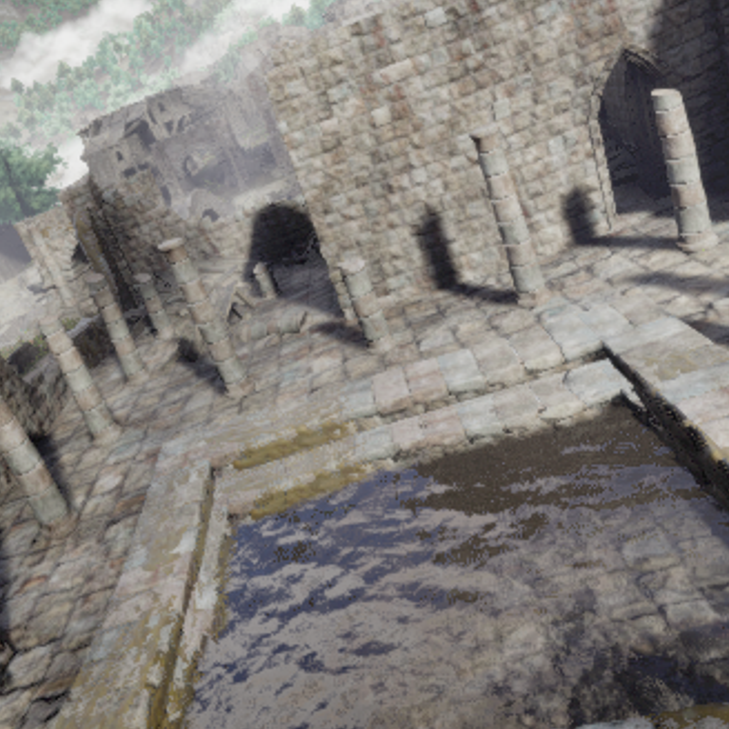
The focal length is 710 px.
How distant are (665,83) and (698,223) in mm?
4062

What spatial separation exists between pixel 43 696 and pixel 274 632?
338cm

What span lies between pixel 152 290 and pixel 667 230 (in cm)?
1503

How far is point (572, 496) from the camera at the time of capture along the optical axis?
34.3 feet

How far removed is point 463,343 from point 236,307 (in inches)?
388

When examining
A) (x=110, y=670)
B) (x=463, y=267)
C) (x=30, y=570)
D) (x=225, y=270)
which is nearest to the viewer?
(x=110, y=670)

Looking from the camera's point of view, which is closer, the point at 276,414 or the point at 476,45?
the point at 276,414

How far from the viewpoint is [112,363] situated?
22711 millimetres

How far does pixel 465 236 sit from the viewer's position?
18281mm

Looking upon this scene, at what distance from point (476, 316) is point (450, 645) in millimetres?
8981

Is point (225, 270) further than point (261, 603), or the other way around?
point (225, 270)

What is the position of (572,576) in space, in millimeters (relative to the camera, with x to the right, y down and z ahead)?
(2429, 2522, 9150)

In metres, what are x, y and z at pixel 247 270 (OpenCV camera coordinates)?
(-4.52, -3.63, 26.46)

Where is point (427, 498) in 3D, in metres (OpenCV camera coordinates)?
(0.91, 2.05, 11.42)

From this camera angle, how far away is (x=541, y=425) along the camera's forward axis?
12.3 m

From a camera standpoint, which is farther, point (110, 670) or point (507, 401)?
point (507, 401)

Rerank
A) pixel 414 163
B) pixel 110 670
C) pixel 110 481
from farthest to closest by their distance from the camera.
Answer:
pixel 414 163, pixel 110 481, pixel 110 670

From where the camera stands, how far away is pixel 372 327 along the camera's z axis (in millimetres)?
15983

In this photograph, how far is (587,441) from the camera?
1150 cm

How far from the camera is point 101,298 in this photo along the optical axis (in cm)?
1894

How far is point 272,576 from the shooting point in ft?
36.2

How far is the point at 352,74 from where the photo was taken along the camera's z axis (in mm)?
16466

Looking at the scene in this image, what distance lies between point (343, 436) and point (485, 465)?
9.73 feet
